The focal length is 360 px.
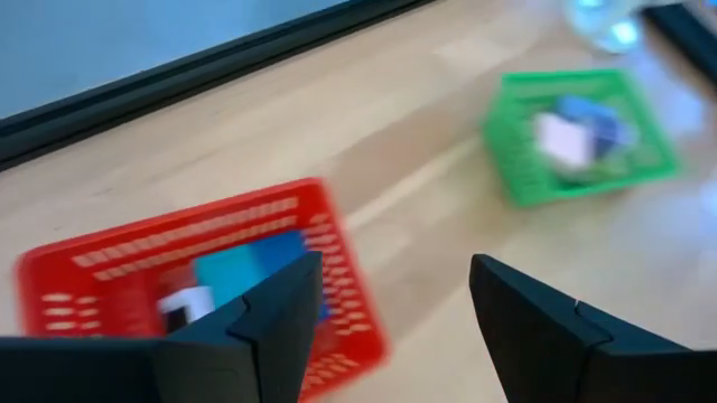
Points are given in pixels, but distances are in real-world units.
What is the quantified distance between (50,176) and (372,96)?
0.24m

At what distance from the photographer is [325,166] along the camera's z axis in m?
0.29

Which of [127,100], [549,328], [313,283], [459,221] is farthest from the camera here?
[459,221]

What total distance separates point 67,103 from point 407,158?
0.25 meters

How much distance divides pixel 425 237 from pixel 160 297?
7.46 inches

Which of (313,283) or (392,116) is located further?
(392,116)

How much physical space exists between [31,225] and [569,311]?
287 millimetres

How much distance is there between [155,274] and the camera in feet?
0.73

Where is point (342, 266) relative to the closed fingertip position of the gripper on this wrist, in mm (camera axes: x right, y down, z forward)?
(-22, 18, 108)

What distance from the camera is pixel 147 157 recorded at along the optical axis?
255mm

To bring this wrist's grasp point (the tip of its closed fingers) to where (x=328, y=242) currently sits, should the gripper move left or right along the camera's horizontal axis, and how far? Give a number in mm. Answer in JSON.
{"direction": "left", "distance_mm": 31}

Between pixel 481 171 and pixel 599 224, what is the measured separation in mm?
130

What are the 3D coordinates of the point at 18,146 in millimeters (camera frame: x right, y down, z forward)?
(-216, -37, 226)

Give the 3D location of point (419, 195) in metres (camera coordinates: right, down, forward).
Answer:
(0.048, -0.008, 0.303)

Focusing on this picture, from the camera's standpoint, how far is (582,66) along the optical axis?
426 millimetres

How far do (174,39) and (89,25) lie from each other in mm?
63

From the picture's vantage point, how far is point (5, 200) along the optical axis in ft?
0.73

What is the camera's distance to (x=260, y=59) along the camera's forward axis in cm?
30.0

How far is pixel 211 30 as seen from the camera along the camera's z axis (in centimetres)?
30.2

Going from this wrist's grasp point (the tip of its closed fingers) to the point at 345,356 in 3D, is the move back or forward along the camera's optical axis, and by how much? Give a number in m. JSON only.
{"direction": "forward", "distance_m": 0.106}

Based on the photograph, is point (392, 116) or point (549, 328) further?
point (392, 116)

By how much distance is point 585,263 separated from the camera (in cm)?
32.2

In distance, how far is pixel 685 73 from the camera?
0.48 meters

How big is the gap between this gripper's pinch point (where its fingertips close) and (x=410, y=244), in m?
0.18

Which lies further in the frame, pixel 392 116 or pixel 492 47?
pixel 492 47

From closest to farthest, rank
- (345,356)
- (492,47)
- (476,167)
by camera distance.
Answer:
(345,356)
(476,167)
(492,47)

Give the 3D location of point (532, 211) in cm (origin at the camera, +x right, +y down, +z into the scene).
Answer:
(15.5, 0.5, 32.8)
